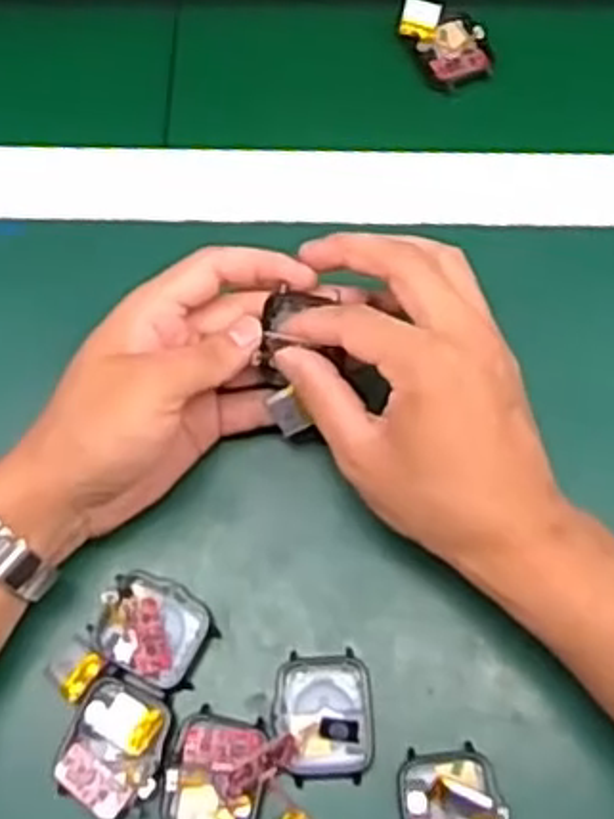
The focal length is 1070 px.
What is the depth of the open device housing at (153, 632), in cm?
45.0
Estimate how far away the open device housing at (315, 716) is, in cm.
43.4
